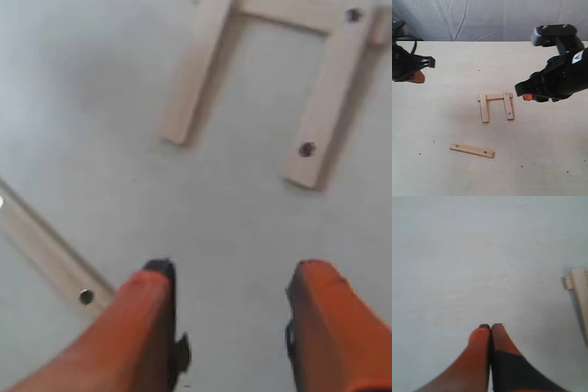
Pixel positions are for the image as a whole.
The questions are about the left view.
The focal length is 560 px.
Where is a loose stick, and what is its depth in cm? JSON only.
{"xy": [38, 244], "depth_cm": 30.4}
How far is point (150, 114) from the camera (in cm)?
31.2
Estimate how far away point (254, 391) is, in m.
0.27
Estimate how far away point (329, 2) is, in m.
0.30
